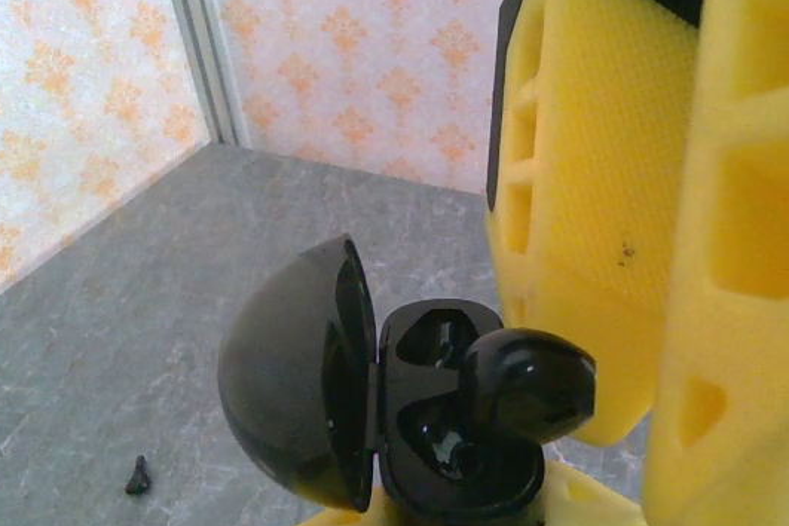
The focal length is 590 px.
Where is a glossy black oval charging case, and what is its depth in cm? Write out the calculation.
Pixel: (458, 400)
Opposite edges: (226, 340), (538, 491)
Span in pixels = sqrt((538 - 226)**2 + (491 - 340)**2) = 347 px
Physical span ~ 4.2 cm
Depth = focal length * physical span / span in pixels = 590 * 4.2 / 347 = 7.1 cm
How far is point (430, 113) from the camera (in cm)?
73.3
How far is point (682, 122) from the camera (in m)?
0.077
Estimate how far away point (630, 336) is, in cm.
8.0
